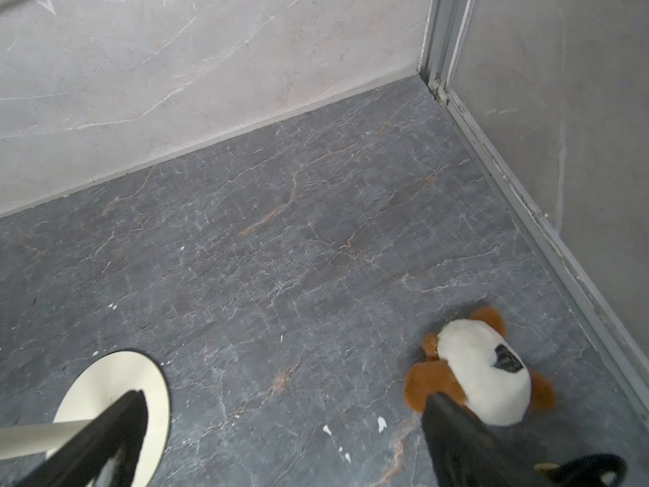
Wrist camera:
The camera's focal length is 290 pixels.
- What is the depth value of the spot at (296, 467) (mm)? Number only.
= 248
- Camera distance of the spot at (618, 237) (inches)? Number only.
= 11.7
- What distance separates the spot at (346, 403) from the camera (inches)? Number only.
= 10.5
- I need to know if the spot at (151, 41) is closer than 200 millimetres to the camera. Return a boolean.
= False
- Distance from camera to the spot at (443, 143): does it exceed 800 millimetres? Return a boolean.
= False
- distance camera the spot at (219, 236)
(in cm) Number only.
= 35.6
